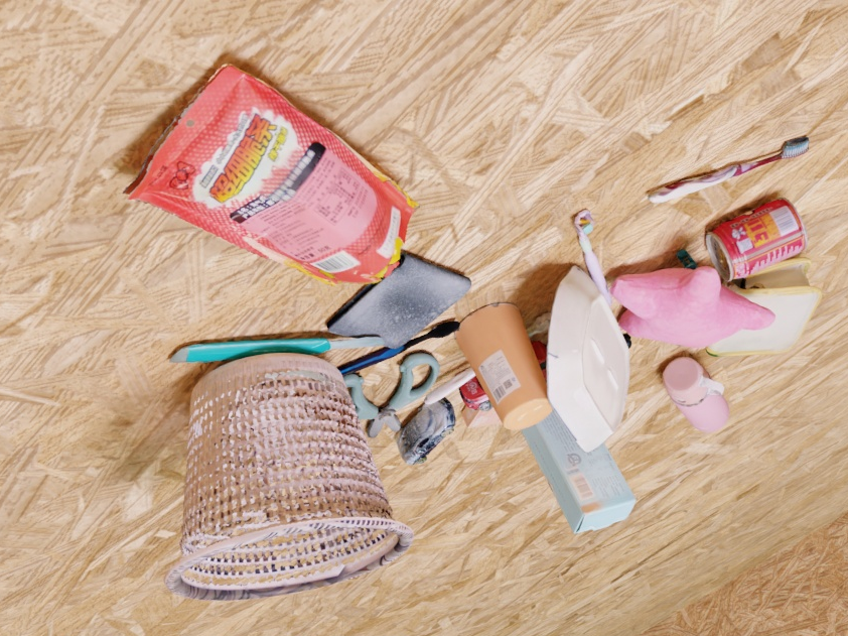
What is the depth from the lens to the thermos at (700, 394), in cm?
135.3
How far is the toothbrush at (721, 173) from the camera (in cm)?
94.5
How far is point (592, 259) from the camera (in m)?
0.985
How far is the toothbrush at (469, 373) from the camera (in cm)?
106.4
